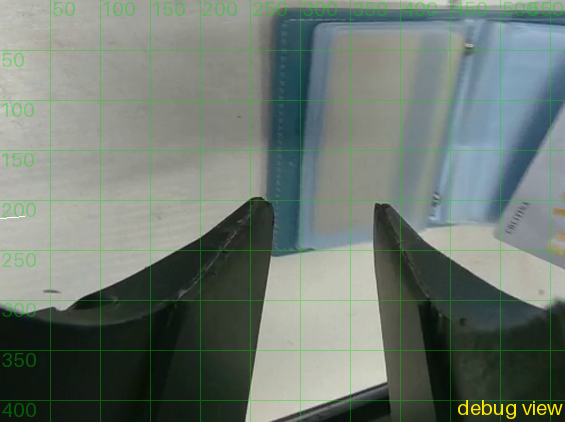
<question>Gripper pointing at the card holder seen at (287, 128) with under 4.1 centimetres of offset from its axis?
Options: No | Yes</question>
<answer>Yes</answer>
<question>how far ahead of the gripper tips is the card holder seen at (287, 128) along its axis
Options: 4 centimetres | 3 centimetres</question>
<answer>4 centimetres</answer>
